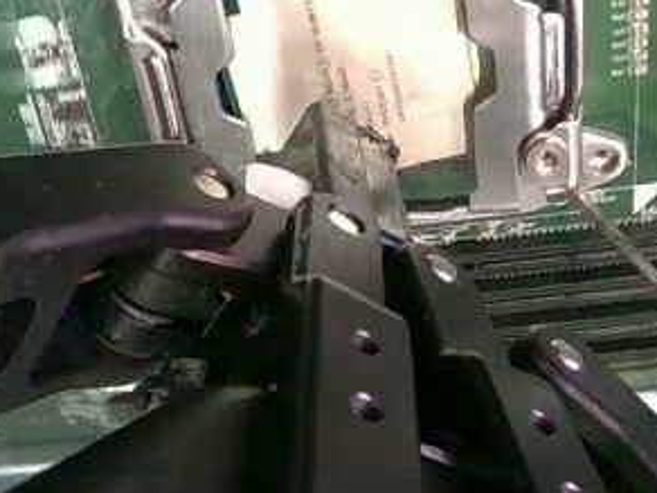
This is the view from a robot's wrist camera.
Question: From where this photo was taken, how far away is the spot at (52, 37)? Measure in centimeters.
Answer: 17.1cm

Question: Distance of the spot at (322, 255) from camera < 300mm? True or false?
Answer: True

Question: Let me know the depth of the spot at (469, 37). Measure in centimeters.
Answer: 16.2cm

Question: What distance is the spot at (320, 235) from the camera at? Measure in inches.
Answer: 4.7in

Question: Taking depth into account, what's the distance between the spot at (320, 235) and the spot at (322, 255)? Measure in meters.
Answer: 0.006m

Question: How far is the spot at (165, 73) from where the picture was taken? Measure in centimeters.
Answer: 16.9cm

